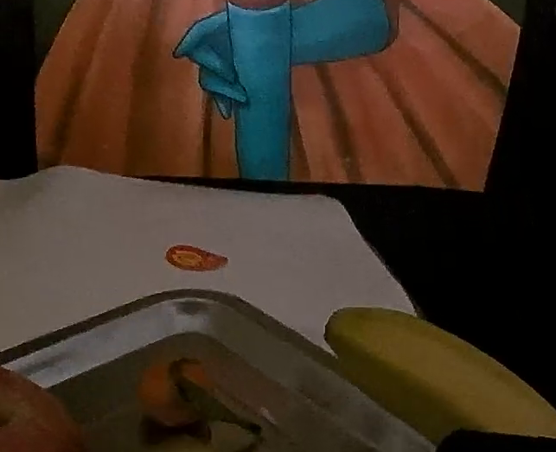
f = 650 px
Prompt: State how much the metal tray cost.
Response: The photo can't show what the tray cost, so I can't tell.

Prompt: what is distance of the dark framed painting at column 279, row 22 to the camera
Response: ~29.1 inches

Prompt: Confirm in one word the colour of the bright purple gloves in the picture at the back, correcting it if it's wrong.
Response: Blue

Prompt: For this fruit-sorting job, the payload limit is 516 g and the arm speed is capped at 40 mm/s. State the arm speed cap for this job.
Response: The arm speed is capped at 40 mm/s.

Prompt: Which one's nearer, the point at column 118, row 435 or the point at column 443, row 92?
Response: The point at column 118, row 435

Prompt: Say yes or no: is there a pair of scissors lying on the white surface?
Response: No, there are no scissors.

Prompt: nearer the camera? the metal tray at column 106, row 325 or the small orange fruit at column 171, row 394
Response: The small orange fruit

